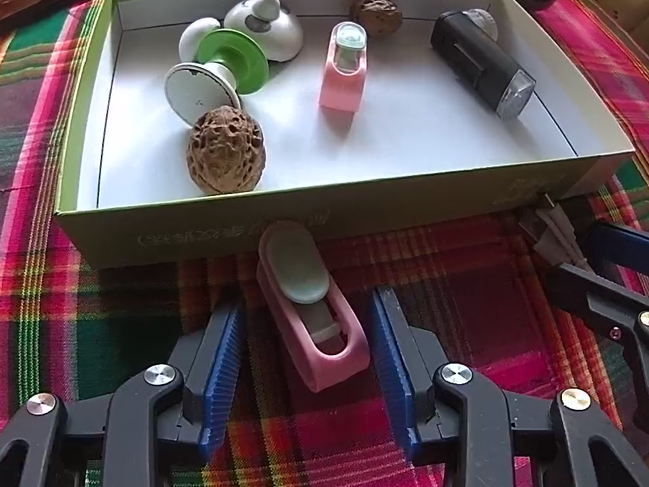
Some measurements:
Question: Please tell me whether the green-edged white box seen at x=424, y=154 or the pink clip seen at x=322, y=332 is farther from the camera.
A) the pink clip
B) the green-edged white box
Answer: B

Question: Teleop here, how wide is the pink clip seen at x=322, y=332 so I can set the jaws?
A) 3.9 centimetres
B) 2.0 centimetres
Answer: B

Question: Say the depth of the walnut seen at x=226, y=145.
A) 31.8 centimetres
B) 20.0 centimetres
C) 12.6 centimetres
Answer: C

